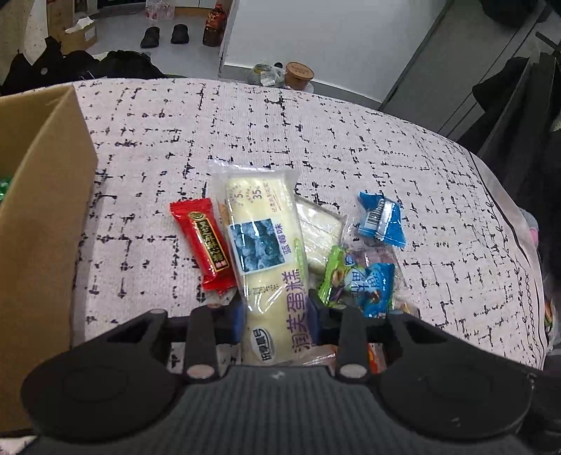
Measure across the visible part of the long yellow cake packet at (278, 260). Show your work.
Physical span ≈ 4.1 cm
Edges: (235, 267), (305, 257)
Span in pixels = √((305 − 235)² + (267 − 257)²) = 71 px
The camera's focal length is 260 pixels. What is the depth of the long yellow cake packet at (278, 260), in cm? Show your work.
Depth = focal length × physical span / span in pixels = 260 × 4.1 / 71 = 15.0 cm
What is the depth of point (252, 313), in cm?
13.2
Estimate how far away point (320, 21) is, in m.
0.894
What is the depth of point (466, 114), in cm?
79.5
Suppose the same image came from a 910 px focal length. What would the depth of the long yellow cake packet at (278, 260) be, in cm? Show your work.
Depth = focal length × physical span / span in pixels = 910 × 4.1 / 71 = 52.5 cm
